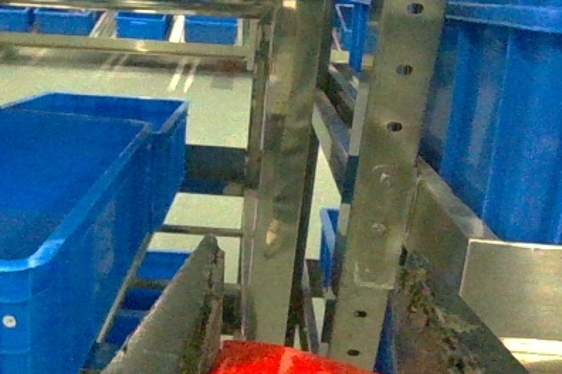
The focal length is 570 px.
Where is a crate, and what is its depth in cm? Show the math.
Location: (548, 132)
Opposite edges: (544, 242), (559, 10)
Apparent span = sqrt((559 - 544)^2 + (242 - 10)^2) = 232 px
Actual span ≈ 15.6 cm
Distance from the camera = focal length * actual span / apparent span = 570 * 15.6 / 232 = 38.3 cm
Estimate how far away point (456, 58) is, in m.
0.484
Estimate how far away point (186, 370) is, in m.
0.068
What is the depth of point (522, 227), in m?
0.387
